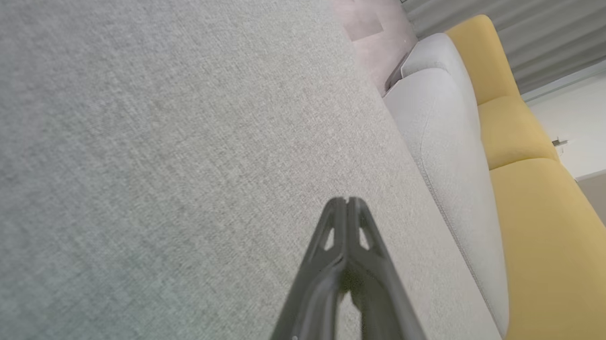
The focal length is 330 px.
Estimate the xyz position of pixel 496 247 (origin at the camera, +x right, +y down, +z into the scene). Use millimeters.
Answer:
(497, 200, 785)

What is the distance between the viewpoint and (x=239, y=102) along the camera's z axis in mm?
178

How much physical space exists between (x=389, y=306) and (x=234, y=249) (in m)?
0.096

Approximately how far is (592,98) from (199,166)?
3.164m

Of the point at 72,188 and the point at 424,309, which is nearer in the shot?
the point at 72,188

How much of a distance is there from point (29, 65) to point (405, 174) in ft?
1.003

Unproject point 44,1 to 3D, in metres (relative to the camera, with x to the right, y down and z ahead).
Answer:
(-0.091, -0.060, 0.125)

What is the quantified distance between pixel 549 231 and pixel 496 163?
70.3cm

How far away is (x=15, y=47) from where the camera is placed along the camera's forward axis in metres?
0.113

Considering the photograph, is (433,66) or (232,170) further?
(433,66)

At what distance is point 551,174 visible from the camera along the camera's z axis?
1.300m

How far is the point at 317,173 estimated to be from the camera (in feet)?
0.684

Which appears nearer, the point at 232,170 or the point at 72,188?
the point at 72,188

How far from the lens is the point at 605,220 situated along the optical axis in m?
1.276

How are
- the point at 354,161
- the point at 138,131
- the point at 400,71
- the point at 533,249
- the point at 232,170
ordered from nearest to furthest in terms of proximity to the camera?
the point at 138,131 → the point at 232,170 → the point at 354,161 → the point at 533,249 → the point at 400,71

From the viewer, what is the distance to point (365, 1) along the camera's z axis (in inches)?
80.63

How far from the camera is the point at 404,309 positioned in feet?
0.204

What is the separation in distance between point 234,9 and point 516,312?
99.5 cm

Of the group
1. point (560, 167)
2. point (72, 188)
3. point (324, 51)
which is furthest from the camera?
point (560, 167)

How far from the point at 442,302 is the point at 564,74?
3.779 meters

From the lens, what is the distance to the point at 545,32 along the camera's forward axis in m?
2.878

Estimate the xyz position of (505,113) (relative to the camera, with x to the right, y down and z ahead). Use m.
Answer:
(1.369, -0.387, 2.083)

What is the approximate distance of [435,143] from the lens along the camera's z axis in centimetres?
69.7
